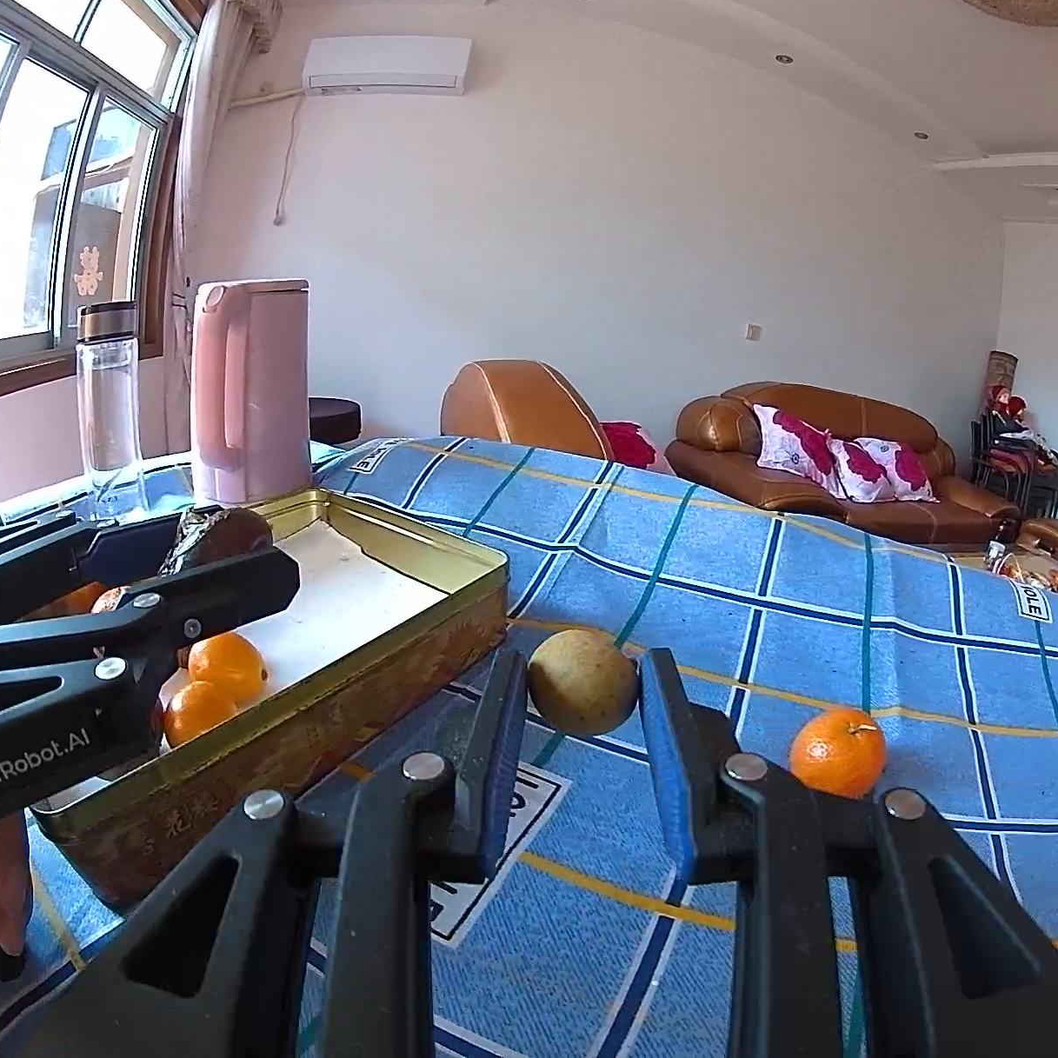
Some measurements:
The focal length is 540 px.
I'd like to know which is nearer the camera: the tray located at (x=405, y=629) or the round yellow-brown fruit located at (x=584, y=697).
the round yellow-brown fruit
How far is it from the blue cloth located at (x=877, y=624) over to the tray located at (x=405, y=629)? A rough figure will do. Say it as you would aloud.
thirty centimetres
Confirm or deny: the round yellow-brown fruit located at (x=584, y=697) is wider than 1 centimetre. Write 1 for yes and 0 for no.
1
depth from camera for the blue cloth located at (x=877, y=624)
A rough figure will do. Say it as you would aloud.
thirty-two centimetres
